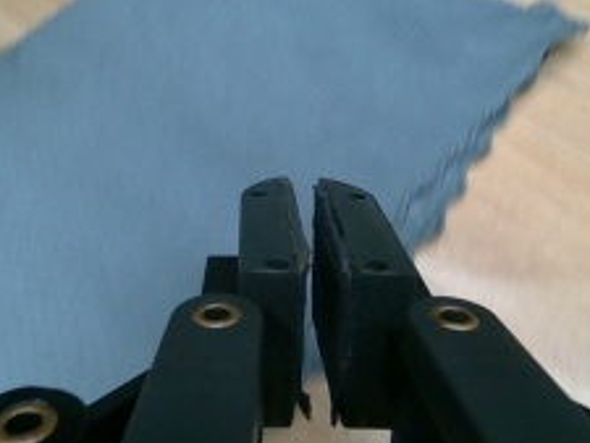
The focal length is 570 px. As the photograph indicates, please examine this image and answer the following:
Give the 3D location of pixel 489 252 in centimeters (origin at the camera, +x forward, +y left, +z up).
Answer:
(13.6, -4.5, -0.7)

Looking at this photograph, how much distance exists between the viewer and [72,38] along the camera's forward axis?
0.165m

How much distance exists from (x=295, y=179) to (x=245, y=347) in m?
0.084

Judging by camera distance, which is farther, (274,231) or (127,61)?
(127,61)

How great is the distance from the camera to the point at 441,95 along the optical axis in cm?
15.9

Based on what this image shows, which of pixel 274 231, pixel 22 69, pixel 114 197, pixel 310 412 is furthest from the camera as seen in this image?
pixel 22 69

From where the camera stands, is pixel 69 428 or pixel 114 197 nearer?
pixel 69 428

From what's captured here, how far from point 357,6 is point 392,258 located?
0.123 meters

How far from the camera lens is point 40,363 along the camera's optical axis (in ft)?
0.380

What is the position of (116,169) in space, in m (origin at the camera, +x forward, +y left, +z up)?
(0.140, 0.045, 0.013)

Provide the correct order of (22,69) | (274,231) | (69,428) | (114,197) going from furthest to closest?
1. (22,69)
2. (114,197)
3. (274,231)
4. (69,428)

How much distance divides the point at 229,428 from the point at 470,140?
12.0 cm

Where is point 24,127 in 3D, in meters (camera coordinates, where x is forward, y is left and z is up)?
(0.145, 0.071, 0.025)

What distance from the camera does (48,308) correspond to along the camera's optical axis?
12.2 centimetres

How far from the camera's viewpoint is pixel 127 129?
14.7 centimetres

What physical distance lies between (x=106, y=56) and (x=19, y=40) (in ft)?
0.093

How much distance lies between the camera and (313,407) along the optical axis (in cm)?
11.6

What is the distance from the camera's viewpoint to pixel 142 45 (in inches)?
6.46

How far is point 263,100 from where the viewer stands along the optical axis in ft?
0.511

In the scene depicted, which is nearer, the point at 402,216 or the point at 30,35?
the point at 402,216

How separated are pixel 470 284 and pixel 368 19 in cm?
8.8

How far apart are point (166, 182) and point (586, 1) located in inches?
5.56

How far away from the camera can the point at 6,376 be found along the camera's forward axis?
114 mm
